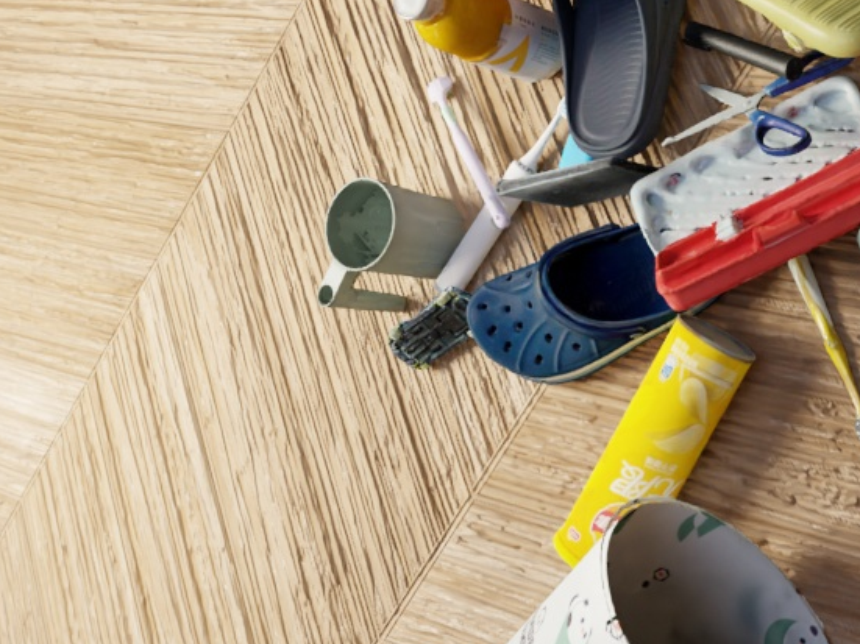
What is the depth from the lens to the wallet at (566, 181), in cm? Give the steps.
Edges: (502, 196), (653, 167)
Actual span across the view ~ 12.9 cm
Span in pixels = sqrt((653 - 502)**2 + (196 - 167)**2) = 154 px
Focal length ~ 1430 px
Depth = focal length * actual span / span in pixels = 1430 * 12.9 / 154 = 119.8 cm
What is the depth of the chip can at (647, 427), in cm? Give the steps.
Edges: (711, 324), (574, 565)
Actual span across the view ~ 21.9 cm
Span in pixels = sqrt((711 - 574)**2 + (565 - 324)**2) = 277 px
Depth = focal length * actual span / span in pixels = 1430 * 21.9 / 277 = 113.1 cm
